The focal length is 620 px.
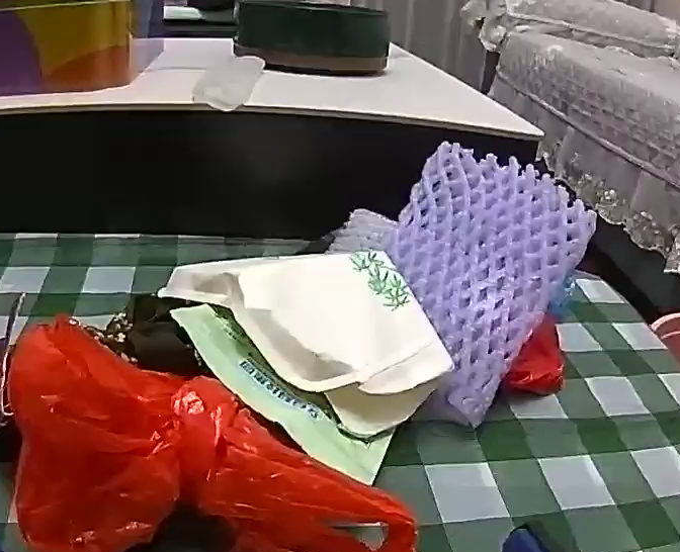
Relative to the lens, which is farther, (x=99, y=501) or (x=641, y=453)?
(x=641, y=453)

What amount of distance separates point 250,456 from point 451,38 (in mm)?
2309

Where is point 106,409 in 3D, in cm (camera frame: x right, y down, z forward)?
(-6.9, 3.9, 17.4)

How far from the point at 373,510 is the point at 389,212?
10.78 inches

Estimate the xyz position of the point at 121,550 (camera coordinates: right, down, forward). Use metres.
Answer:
(-0.070, 0.089, 0.180)

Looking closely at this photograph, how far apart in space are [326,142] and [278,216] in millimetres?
62

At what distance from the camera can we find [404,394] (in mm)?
268

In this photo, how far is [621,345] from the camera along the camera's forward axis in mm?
379

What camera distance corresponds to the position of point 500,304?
0.988 ft

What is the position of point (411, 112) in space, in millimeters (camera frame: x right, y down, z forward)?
(51, -114, 422)

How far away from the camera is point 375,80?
0.531m

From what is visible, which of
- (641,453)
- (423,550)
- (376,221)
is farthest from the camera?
(376,221)

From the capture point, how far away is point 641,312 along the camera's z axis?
1.125 metres

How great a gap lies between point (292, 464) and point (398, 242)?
15.5 centimetres

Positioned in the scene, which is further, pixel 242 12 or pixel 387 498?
pixel 242 12

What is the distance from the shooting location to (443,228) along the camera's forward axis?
32.0 cm

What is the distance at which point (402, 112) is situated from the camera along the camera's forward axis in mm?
413

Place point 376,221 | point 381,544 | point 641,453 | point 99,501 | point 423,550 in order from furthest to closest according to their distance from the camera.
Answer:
point 376,221, point 641,453, point 423,550, point 381,544, point 99,501

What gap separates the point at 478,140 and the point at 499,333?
17.5 centimetres

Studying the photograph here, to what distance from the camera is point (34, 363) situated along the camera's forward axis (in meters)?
0.161

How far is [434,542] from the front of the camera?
0.747ft

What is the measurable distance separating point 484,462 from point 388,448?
0.046m

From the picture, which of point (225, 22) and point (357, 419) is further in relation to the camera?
point (225, 22)
